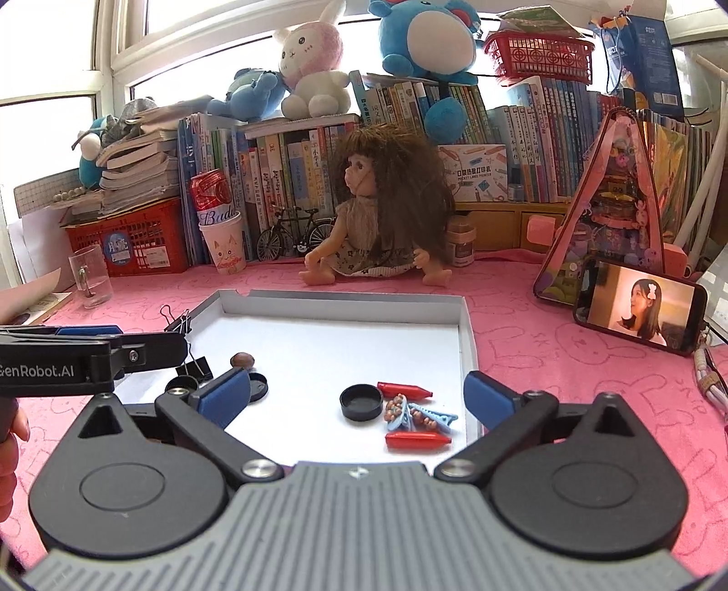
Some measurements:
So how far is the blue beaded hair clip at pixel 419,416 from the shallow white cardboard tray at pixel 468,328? Just about 10.6cm.
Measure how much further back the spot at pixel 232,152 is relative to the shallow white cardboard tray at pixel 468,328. The spot at pixel 232,152 is 26.8cm farther back.
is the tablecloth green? no, it's pink
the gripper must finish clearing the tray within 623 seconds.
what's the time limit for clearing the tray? 623 seconds
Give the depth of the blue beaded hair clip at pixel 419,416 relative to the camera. Estimated at 22.8cm.
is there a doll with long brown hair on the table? yes, a doll with long brown hair is sitting at the back of the table.
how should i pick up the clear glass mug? gently, by its handle
